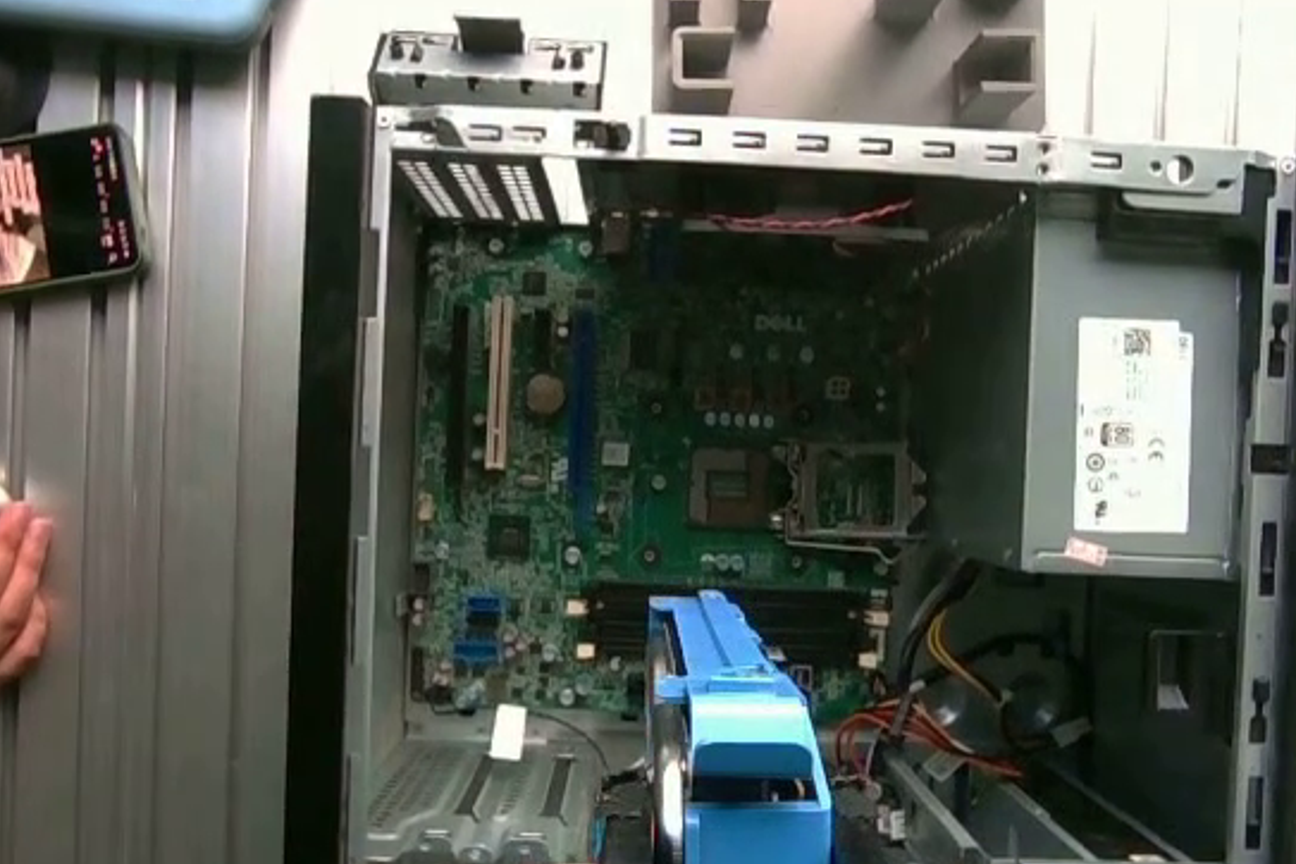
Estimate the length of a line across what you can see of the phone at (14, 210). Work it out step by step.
Real span ≈ 7.6 cm
Edge pixels: (3, 139), (26, 285)
Apparent span = √((26 − 3)² + (285 − 139)²) = 148 px
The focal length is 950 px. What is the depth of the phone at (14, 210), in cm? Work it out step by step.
Distance from the camera = focal length × real span / apparent span = 950 × 7.6 / 148 = 48.8 cm
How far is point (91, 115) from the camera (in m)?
0.488
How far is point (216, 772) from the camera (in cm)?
49.3
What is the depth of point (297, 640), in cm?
32.0
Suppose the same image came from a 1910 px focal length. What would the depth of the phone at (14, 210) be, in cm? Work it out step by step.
Distance from the camera = focal length × real span / apparent span = 1910 × 7.6 / 148 = 98.1 cm
